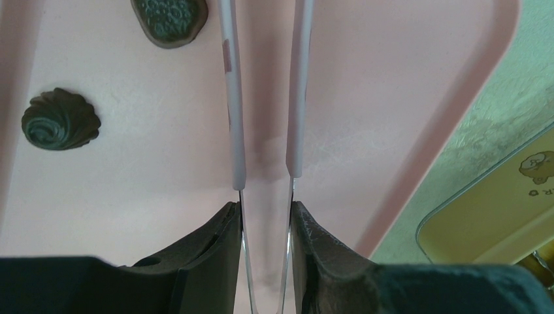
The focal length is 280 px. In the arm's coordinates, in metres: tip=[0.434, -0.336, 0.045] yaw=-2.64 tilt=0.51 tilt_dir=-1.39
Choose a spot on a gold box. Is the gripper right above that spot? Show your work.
Gold box: at (497, 216)
Spot straight below the gripper: (261, 187)
Gap right in the picture ≈ 0.144 m
Gap up in the picture ≈ -0.016 m
Picture right, in the arm's axes = (cos(yaw), sin(yaw)) = (cos(-2.64), sin(-2.64)) = (-0.877, -0.481)
Picture up, in the arm's axes = (-sin(yaw), cos(yaw)) = (0.481, -0.877)
Move = gap right × picture right + gap up × picture up = 0.144 × (-0.877, -0.481) + (-0.016) × (0.481, -0.877) = (-0.134, -0.055) m
New position = tip + move = (0.434, -0.336) + (-0.134, -0.055) = (0.300, -0.391) m
Length of the move = √((-0.134)² + (-0.055)²) = 0.145 m
Lined up (within 0.02 m)? 0.145 ≥ 0.02, so no
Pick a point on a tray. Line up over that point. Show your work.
Tray: at (392, 98)
Spot straight below the gripper: (261, 187)
Gap right in the picture ≈ 0.077 m
Gap up in the picture ≈ 0.053 m
Picture right, in the arm's axes = (cos(yaw), sin(yaw)) = (cos(-2.64), sin(-2.64)) = (-0.877, -0.481)
Picture up, in the arm's axes = (-sin(yaw), cos(yaw)) = (0.481, -0.877)
Move = gap right × picture right + gap up × picture up = 0.077 × (-0.877, -0.481) + 0.053 × (0.481, -0.877) = (-0.042, -0.084) m
New position = tip + move = (0.434, -0.336) + (-0.042, -0.084) = (0.392, -0.420) m
Length of the move = √((-0.042)² + (-0.084)²) = 0.094 m
Lined up before moving (within 0.02 m)? 0.094 ≥ 0.02, so no
